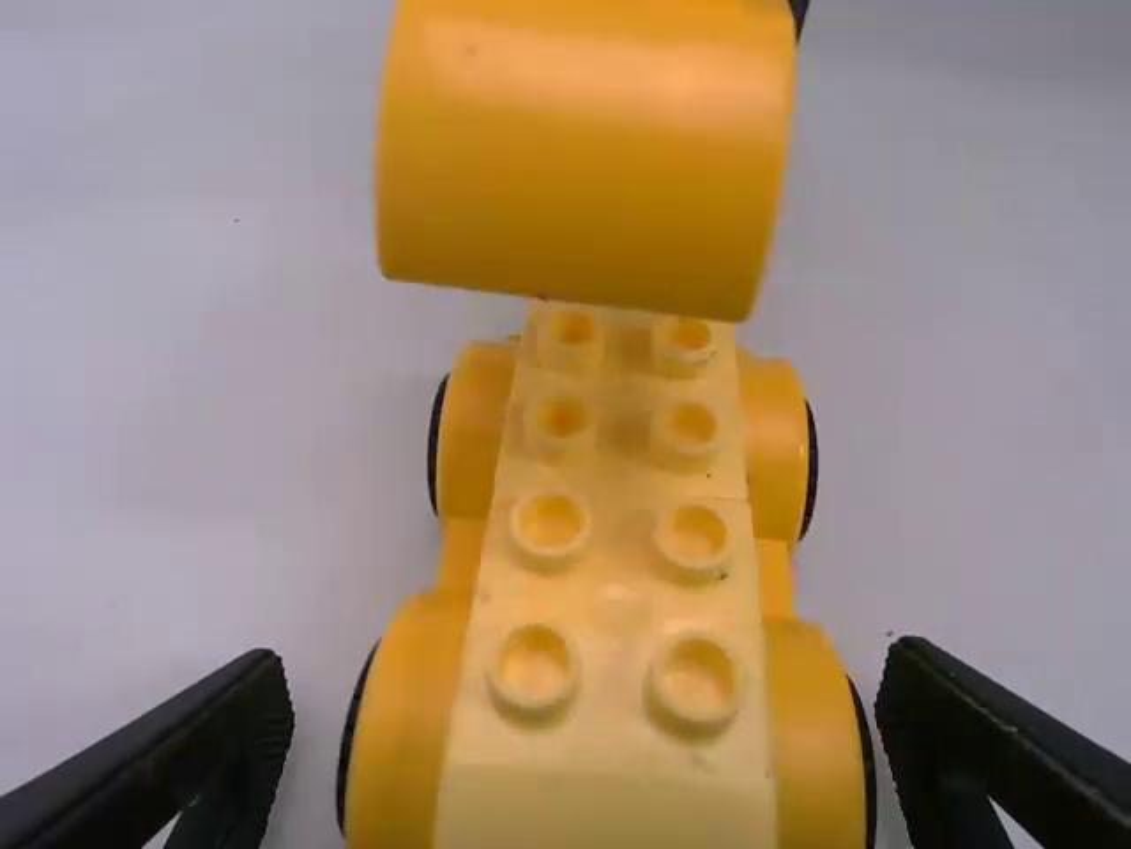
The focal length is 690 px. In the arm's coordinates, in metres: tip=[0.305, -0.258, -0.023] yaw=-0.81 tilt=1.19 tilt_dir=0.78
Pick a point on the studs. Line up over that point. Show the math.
Studs: pixel (534, 667)
Spot straight below the gripper: (584, 681)
Gap right in the picture ≈ -0.005 m
Gap up in the picture ≈ -0.008 m (as if seen from straight overhead; perspective puts the point's pixel above the landing spot)
Picture right, in the arm's axes = (cos(yaw), sin(yaw)) = (cos(-0.81), sin(-0.81)) = (0.689, -0.724)
Picture up, in the arm's axes = (-sin(yaw), cos(yaw)) = (0.724, 0.689)
Move = gap right × picture right + gap up × picture up = -0.005 × (0.689, -0.724) + (-0.008) × (0.724, 0.689) = (-0.009, -0.002) m
Goal = tip + move = (0.305, -0.258) + (-0.009, -0.002) = (0.296, -0.260) m
Distance to move = √((-0.009)² + (-0.002)²) = 0.009 m
Lined up before moving (within 0.02 m)? 0.009 < 0.02, so yes
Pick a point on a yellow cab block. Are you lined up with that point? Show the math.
Yellow cab block: pixel (582, 158)
Spot straight below the gripper: (584, 681)
Gap right in the picture ≈ 0.002 m
Gap up in the picture ≈ 0.018 m
Picture right, in the arm's axes = (cos(yaw), sin(yaw)) = (cos(-0.81), sin(-0.81)) = (0.689, -0.724)
Picture up, in the arm's axes = (-sin(yaw), cos(yaw)) = (0.724, 0.689)
Move = gap right × picture right + gap up × picture up = 0.002 × (0.689, -0.724) + 0.018 × (0.724, 0.689) = (0.014, 0.011) m
Goal = tip + move = (0.305, -0.258) + (0.014, 0.011) = (0.319, -0.247) m
Distance to move = √(0.014² + 0.011²) = 0.018 m
Lined up (within 0.02 m)? 0.018 < 0.02, so yes
